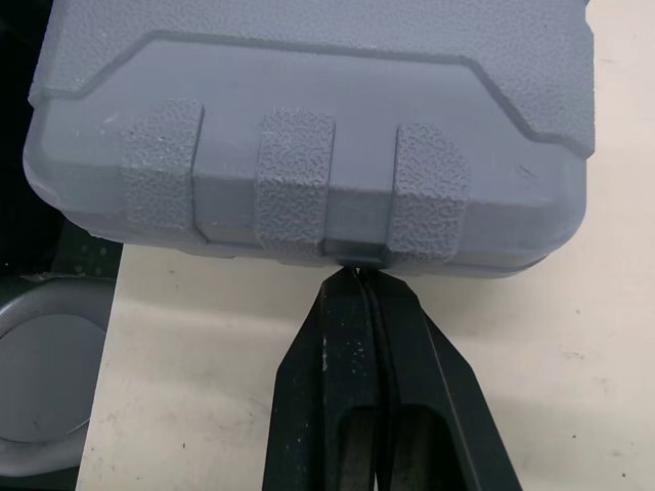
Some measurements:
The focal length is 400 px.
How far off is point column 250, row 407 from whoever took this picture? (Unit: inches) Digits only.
4.4
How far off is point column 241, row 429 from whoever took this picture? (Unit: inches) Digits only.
4.3
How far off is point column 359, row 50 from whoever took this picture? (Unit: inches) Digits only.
2.9
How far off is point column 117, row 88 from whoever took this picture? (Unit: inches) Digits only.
3.0
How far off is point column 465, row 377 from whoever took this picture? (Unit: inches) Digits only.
2.5
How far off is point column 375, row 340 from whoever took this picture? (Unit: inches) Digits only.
2.6
